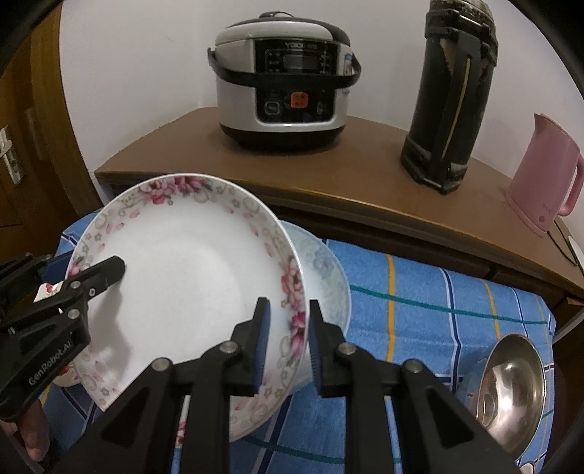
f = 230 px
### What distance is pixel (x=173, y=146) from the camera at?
About 13.3 in.

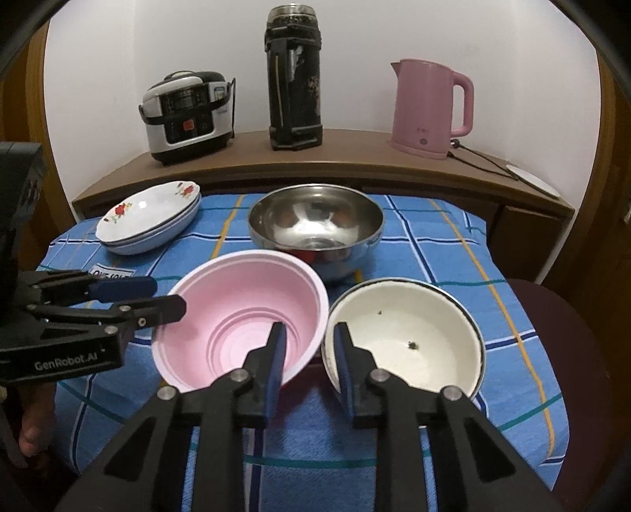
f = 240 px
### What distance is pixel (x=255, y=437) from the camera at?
About 4.9 in.

